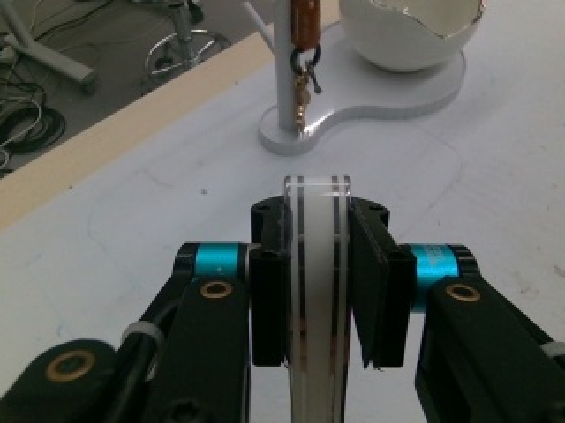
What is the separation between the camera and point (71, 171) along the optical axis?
37.9cm

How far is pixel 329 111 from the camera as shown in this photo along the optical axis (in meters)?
0.366

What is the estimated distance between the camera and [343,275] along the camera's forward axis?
89mm

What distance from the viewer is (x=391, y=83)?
1.264 feet

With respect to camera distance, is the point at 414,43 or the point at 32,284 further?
the point at 414,43

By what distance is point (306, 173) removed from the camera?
0.343m

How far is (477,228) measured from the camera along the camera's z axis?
30.4cm

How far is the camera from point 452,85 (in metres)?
0.383

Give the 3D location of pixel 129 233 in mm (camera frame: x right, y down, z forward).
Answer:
(-126, 18, 314)

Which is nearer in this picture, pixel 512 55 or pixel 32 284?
pixel 32 284

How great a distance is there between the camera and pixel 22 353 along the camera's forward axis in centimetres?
26.3

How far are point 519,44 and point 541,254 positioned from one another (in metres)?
0.282

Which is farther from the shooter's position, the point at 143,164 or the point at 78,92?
the point at 78,92

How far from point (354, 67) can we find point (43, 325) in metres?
0.363

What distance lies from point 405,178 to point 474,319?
0.285 metres

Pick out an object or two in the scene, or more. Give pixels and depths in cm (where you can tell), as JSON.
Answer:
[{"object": "slab", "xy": [316, 219]}, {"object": "white stand", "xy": [285, 80], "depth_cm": 29.9}]

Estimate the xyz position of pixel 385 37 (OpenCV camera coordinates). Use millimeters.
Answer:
(93, -156, 344)

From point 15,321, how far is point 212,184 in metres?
0.181
